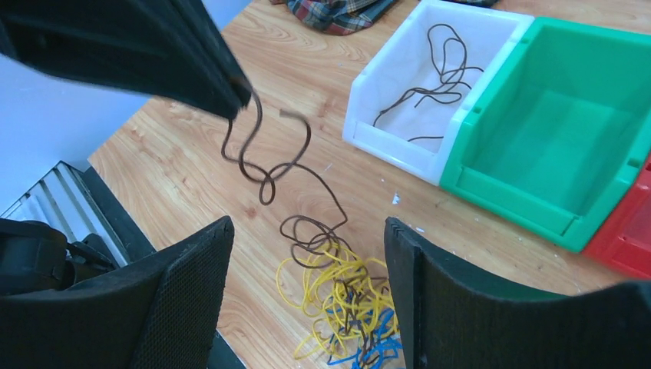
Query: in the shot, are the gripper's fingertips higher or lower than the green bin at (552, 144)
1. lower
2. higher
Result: 1. lower
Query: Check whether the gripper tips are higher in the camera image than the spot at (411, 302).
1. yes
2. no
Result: 1. yes
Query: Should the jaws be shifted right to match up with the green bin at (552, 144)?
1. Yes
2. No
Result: 1. Yes
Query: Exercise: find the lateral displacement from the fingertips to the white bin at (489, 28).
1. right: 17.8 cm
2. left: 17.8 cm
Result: 1. right: 17.8 cm
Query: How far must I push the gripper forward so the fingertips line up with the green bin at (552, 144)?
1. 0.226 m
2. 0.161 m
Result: 2. 0.161 m
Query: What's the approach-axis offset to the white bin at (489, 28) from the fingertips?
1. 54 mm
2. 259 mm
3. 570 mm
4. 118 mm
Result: 2. 259 mm
